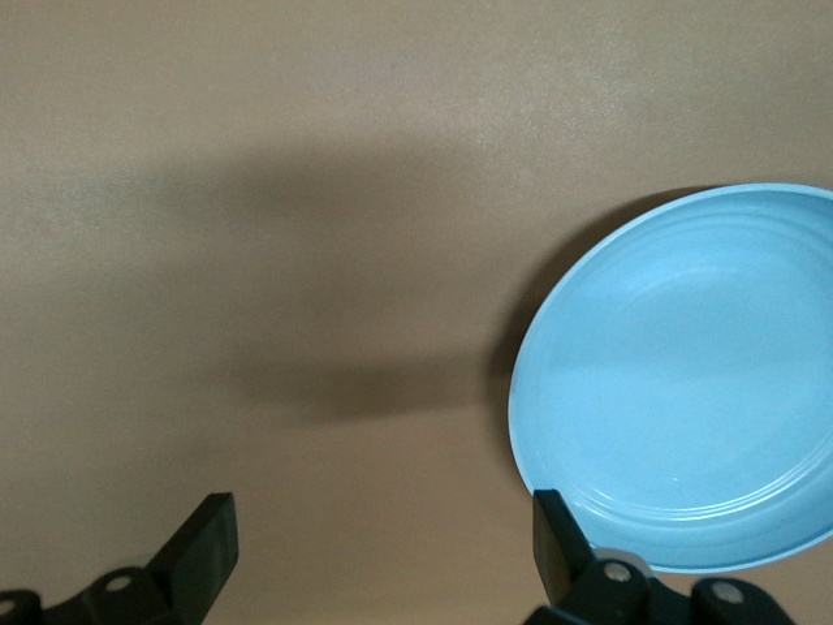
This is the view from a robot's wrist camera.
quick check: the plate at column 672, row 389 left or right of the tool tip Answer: right
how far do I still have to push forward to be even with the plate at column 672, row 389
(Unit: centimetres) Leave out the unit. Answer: 8.6
